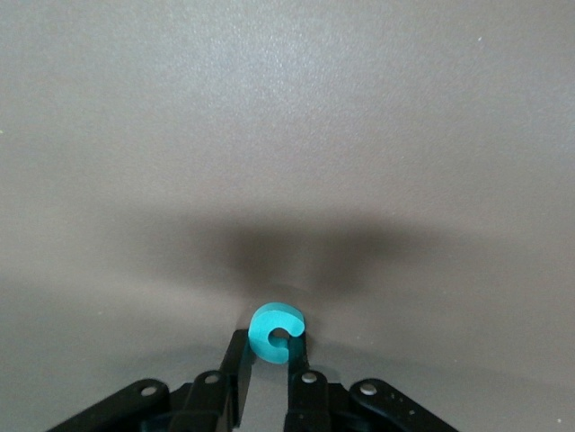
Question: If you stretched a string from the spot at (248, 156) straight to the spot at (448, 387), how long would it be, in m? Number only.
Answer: 0.142

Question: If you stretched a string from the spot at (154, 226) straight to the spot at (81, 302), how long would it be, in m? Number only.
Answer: 0.048

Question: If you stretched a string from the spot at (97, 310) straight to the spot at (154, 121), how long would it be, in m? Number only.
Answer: 0.086

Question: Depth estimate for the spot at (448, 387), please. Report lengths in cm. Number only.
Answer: 16.5

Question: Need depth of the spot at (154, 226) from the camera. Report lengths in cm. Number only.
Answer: 14.5

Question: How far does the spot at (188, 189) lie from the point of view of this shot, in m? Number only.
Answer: 0.143

